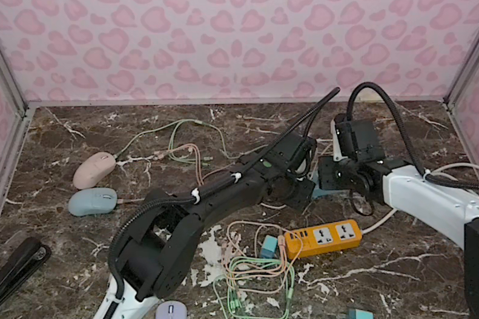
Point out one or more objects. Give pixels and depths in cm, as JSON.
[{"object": "green charging cable", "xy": [220, 291], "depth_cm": 90.2}, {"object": "lavender wireless mouse", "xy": [171, 316], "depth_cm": 84.3}]
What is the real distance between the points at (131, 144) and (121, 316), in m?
0.577
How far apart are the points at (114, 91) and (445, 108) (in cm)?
91.3
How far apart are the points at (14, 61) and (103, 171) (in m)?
0.395
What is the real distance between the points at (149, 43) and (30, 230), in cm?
52.3
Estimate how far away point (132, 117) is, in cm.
121.5
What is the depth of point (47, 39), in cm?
112.1
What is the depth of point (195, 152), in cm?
110.3
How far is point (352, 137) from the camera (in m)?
0.773
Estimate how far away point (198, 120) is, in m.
1.196
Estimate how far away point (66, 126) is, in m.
1.200
